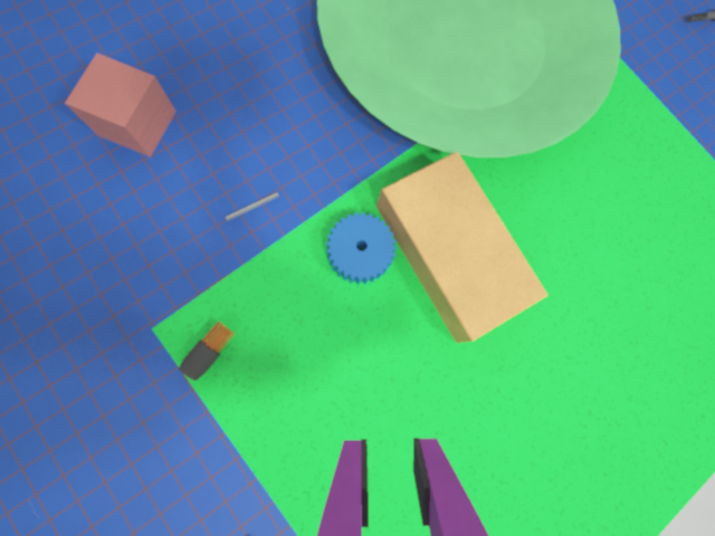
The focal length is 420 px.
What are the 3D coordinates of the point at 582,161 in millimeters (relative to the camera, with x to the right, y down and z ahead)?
(171, -81, 313)

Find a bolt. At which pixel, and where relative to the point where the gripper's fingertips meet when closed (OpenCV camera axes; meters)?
(708, 16), offset (0.281, -0.287, 0.173)

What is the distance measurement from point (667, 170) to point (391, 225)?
225mm

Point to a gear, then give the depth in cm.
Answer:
[363,238], 26.9 cm

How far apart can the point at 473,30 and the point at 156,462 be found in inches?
14.75

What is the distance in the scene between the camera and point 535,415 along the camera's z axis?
0.893 feet

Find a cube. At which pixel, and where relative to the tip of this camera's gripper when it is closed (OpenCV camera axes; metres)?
(122,104), offset (-0.155, -0.175, 0.085)

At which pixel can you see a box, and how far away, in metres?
(459, 248), 0.257 metres

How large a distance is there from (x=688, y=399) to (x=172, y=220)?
371 mm

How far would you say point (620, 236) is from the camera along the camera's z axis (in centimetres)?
30.3

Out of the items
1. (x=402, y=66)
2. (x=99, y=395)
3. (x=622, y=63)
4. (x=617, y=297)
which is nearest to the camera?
(x=99, y=395)

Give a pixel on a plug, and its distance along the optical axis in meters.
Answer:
(206, 352), 0.252 meters

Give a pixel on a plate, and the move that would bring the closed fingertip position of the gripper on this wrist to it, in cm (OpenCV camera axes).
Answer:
[476, 67], offset (7.8, -23.0, 14.8)

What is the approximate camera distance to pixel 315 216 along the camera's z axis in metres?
0.29

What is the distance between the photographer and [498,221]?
263mm

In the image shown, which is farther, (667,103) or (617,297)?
(667,103)

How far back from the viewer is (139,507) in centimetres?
24.5

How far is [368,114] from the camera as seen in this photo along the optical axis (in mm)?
308

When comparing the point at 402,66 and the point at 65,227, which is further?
the point at 402,66

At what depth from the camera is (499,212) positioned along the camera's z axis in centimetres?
30.0

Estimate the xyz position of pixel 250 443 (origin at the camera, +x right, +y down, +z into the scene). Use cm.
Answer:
(-6.5, 10.7, 25.6)

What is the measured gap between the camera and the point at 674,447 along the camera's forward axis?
275 millimetres

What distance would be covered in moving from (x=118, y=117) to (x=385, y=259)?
18.2 centimetres
